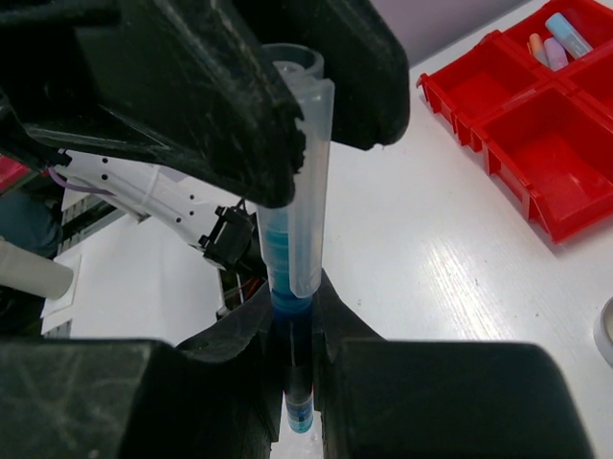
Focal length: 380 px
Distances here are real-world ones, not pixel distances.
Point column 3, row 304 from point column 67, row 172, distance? 2.022 meters
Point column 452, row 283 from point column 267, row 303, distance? 0.447 meters
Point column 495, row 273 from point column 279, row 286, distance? 0.465 meters
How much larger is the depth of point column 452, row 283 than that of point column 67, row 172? 0.084 meters
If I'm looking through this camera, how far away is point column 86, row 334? 0.763 meters
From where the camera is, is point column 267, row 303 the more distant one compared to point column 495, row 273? no
